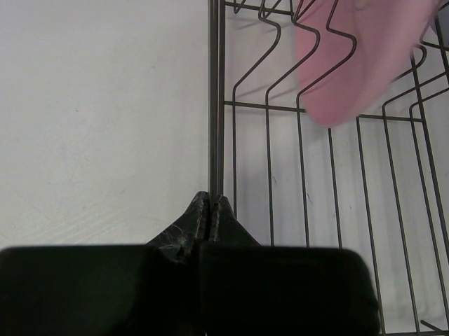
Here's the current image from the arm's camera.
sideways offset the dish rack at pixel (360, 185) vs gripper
14 cm right
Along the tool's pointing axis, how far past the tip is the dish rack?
about 7 cm
